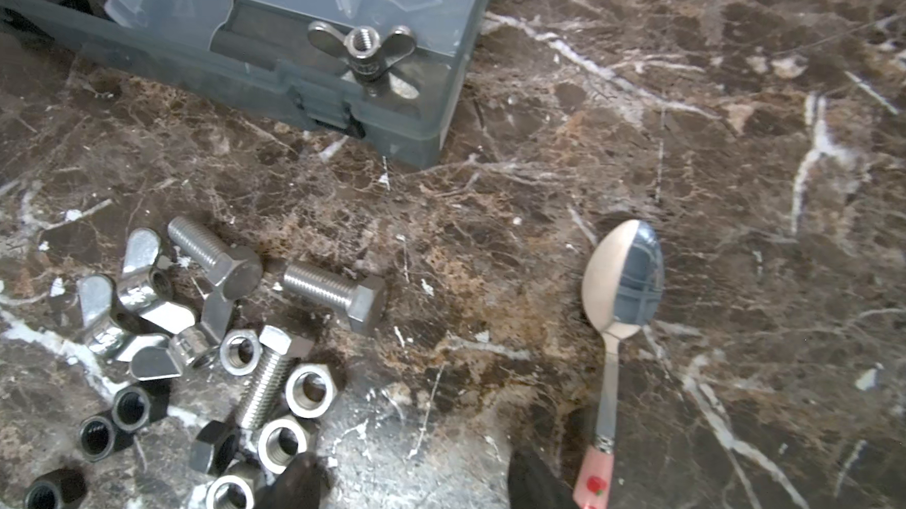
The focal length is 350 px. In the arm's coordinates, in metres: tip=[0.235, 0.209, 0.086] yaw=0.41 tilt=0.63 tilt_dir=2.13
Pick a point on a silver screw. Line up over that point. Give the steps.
Silver screw: at (352, 298)
Where the gripper would land: (429, 406)
Error right in the picture ≈ -0.033 m
Error up in the picture ≈ 0.048 m
Picture right, in the arm's axes = (cos(yaw), sin(yaw)) = (cos(0.41), sin(0.41)) = (0.917, 0.399)
Picture up, in the arm's axes = (-sin(yaw), cos(yaw)) = (-0.399, 0.917)
Move = error right · picture right + error up · picture up = -0.033 · (0.917, 0.399) + 0.048 · (-0.399, 0.917) = (-0.049, 0.031) m
New position = tip + move = (0.235, 0.209) + (-0.049, 0.031) = (0.186, 0.240) m
Length of the move = √((-0.049)² + 0.031²) = 0.058 m
Lined up already (within 0.02 m)? 0.058 ≥ 0.02, so no
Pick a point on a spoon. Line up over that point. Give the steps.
Spoon: at (622, 277)
Where the gripper would land: (429, 406)
Error right in the picture ≈ 0.087 m
Error up in the picture ≈ 0.056 m
Picture right, in the arm's axes = (cos(yaw), sin(yaw)) = (cos(0.41), sin(0.41)) = (0.917, 0.399)
Picture up, in the arm's axes = (-sin(yaw), cos(yaw)) = (-0.399, 0.917)
Move = error right · picture right + error up · picture up = 0.087 · (0.917, 0.399) + 0.056 · (-0.399, 0.917) = (0.057, 0.086) m
New position = tip + move = (0.235, 0.209) + (0.057, 0.086) = (0.292, 0.295) m
Length of the move = √(0.057² + 0.086²) = 0.103 m
Lined up already (within 0.02 m)? 0.103 ≥ 0.02, so no
